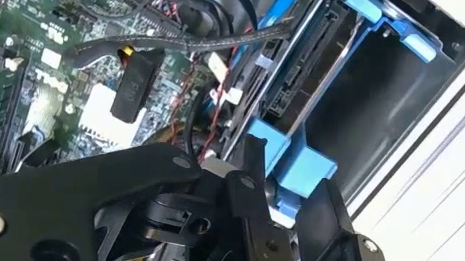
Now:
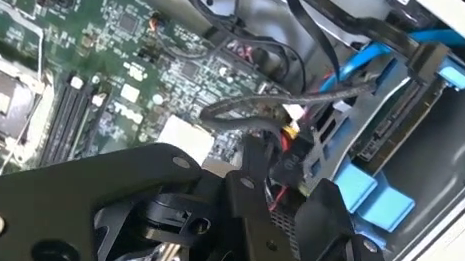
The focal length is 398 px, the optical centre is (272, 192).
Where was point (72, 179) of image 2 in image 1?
on the gripper
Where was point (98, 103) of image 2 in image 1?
[12, 68]
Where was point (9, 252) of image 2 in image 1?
on the gripper
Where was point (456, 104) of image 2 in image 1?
[397, 60]
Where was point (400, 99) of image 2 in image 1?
[310, 40]
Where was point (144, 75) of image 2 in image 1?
[64, 37]
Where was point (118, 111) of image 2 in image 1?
[40, 79]
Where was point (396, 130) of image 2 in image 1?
[308, 78]
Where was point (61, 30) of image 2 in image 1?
out of view
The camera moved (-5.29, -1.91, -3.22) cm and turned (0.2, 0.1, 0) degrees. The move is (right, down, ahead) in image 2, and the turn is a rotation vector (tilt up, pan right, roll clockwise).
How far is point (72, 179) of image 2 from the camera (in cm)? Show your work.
Same point in image 1: it moves with the camera, so can't triangulate
Depth by eye ≈ 8.4 cm
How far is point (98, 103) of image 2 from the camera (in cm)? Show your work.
Same point in image 1: (12, 68)
Lens distortion: small
With the camera's turn undone = (12, 68) rotated by (-0.2, -0.1, 0) degrees = (11, 69)
Parallax in x = 11 - 98 = -87 px
Pixels from centre = 11 - 272 = -261 px
Depth = (focal length * move right - pixels from centre * move ahead) / parallax = (398 * (-5.29) - (-261) * (-3.22)) / (-87) = (-2105.42 - 840.42) / (-87) = -2945.84 / (-87) = 33.9 cm
